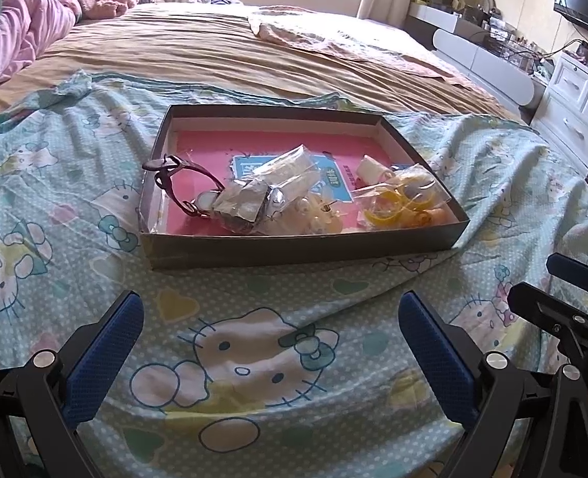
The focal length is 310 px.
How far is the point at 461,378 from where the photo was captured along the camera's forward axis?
69mm

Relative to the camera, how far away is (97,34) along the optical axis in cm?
75.1

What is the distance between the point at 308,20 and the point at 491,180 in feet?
3.90

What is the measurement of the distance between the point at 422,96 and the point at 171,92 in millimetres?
563

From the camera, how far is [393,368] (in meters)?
0.20

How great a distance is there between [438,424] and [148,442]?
7.59 inches

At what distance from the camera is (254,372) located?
185 millimetres

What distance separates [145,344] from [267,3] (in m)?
2.95

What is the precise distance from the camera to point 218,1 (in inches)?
73.70

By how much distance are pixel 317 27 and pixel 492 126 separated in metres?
0.84

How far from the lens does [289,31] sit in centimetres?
78.6

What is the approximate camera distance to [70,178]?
0.28 metres

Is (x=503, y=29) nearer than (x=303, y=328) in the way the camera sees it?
No

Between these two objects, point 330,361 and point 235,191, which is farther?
point 235,191

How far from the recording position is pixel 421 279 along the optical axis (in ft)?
0.87

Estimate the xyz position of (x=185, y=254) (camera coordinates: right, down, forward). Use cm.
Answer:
(-7.9, 1.2, 22.2)

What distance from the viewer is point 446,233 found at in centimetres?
27.8

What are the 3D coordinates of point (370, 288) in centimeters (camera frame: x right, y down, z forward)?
(6.2, 4.0, 24.6)

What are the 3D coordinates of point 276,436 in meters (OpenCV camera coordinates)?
(-0.008, 0.120, 0.163)

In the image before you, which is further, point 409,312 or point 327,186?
point 327,186

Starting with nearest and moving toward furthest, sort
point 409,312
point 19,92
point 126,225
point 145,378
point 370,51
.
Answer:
point 409,312 < point 145,378 < point 126,225 < point 19,92 < point 370,51

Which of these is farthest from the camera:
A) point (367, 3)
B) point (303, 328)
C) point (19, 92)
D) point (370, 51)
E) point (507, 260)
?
point (367, 3)

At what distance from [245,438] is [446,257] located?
0.800 feet
